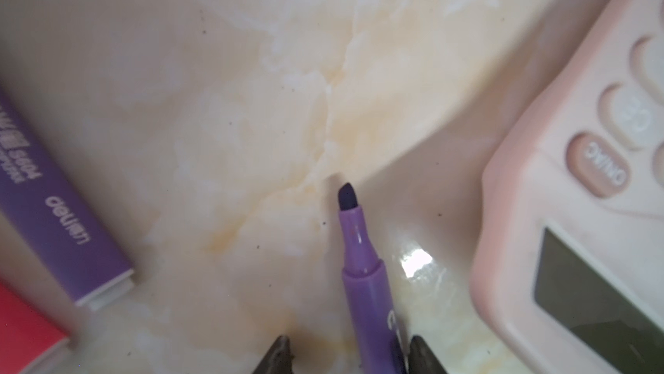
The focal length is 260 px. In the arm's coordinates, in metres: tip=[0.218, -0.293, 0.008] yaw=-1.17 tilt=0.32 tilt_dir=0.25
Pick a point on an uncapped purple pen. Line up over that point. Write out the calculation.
Uncapped purple pen: at (364, 292)
Going straight down, the gripper lands at: (345, 342)
Error right in the picture ≈ 0.005 m
Error up in the picture ≈ 0.027 m
Picture right, in the arm's axes = (cos(yaw), sin(yaw)) = (cos(-1.17), sin(-1.17)) = (0.390, -0.921)
Picture up, in the arm's axes = (-sin(yaw), cos(yaw)) = (0.921, 0.390)
Move = error right · picture right + error up · picture up = 0.005 · (0.390, -0.921) + 0.027 · (0.921, 0.390) = (0.027, 0.006) m
Target = tip + move = (0.218, -0.293) + (0.027, 0.006) = (0.245, -0.287) m
Length of the move = √(0.027² + 0.006²) = 0.028 m
Already lined up (within 0.02 m)? 0.028 ≥ 0.02, so no
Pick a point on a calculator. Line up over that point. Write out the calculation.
Calculator: at (590, 211)
Going straight down, the gripper lands at: (345, 342)
Error right in the picture ≈ 0.063 m
Error up in the picture ≈ 0.052 m
Picture right, in the arm's axes = (cos(yaw), sin(yaw)) = (cos(-1.17), sin(-1.17)) = (0.390, -0.921)
Picture up, in the arm's axes = (-sin(yaw), cos(yaw)) = (0.921, 0.390)
Move = error right · picture right + error up · picture up = 0.063 · (0.390, -0.921) + 0.052 · (0.921, 0.390) = (0.072, -0.038) m
Target = tip + move = (0.218, -0.293) + (0.072, -0.038) = (0.290, -0.331) m
Length of the move = √(0.072² + (-0.038)²) = 0.081 m
Already lined up (within 0.02 m)? 0.081 ≥ 0.02, so no
